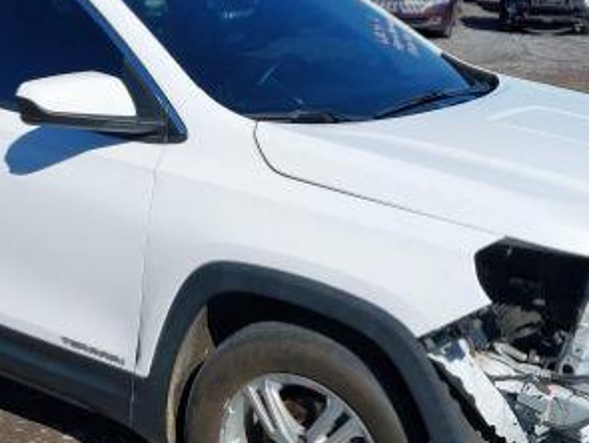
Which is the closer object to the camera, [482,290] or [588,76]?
[482,290]

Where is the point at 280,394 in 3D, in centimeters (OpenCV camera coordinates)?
(-4, 51, 318)

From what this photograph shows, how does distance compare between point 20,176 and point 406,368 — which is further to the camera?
point 20,176

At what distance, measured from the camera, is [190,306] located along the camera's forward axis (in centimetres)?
320

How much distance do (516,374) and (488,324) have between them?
0.65ft

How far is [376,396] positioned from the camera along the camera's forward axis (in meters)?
2.93

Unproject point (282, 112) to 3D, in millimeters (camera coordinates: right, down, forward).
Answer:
(-39, -334, 3367)

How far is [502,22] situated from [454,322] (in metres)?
21.3

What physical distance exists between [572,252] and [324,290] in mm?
636

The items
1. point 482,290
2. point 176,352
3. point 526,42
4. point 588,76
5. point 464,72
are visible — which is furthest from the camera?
point 526,42

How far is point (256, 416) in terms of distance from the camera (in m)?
3.21

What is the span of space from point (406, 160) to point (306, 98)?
24.5 inches

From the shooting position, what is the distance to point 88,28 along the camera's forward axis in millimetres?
3540

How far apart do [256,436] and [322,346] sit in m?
0.48

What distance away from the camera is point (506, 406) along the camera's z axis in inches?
113

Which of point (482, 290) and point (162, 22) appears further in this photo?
point (162, 22)

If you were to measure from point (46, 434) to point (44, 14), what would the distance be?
1.66 metres

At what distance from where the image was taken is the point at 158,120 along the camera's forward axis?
3302 millimetres

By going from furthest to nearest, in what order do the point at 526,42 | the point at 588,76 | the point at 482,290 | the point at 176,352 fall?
the point at 526,42, the point at 588,76, the point at 176,352, the point at 482,290

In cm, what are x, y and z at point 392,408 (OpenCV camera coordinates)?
(26, 50, 294)

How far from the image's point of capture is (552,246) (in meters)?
2.76

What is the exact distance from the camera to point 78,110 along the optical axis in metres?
3.15

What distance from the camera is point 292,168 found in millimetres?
3066
